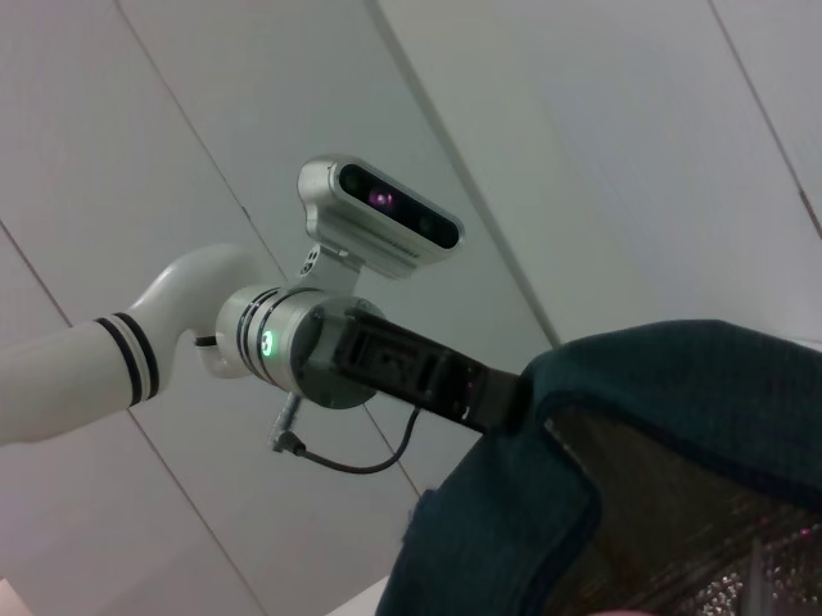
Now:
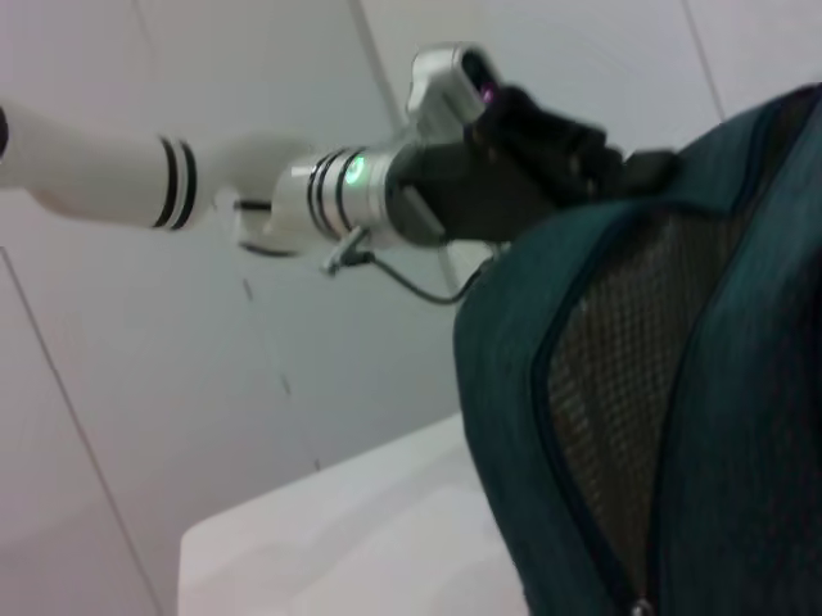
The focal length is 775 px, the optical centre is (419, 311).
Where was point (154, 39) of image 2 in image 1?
[168, 81]
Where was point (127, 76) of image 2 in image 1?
[150, 126]
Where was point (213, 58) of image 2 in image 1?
[231, 88]
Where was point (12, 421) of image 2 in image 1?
[115, 483]
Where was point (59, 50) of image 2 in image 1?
[78, 115]
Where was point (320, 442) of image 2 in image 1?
[411, 453]
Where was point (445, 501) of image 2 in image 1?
out of view
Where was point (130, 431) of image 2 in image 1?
[226, 474]
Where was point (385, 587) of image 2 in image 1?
out of view
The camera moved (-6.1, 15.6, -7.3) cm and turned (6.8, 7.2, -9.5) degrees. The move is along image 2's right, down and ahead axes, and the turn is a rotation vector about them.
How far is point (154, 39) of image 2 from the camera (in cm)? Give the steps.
Match in image 1: (168, 81)
Lens distortion: small
Without the rotation = (168, 81) rotated by (-6.8, -7.2, 9.5) degrees = (101, 123)
Disparity in y = 123 − 39 = 84 px
Pixels from centre = 123 − 311 = -188 px
Depth = (focal length × move down − pixels from centre × move ahead) ÷ disparity = (775 × 15.6 − (-188) × (-7.3)) ÷ 84 = (12090 − 1372.4) ÷ 84 = 10717.6 ÷ 84 = 127.6 cm
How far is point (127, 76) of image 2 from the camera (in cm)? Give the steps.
Match in image 1: (150, 126)
Lens distortion: small
Without the rotation = (150, 126) rotated by (-6.8, -7.2, 9.5) degrees = (72, 163)
Disparity in y = 163 − 76 = 87 px
Pixels from centre = 163 − 311 = -148 px
Depth = (focal length × move down − pixels from centre × move ahead) ÷ disparity = (775 × 15.6 − (-148) × (-7.3)) ÷ 87 = (12090 − 1080.4) ÷ 87 = 11009.6 ÷ 87 = 126.5 cm
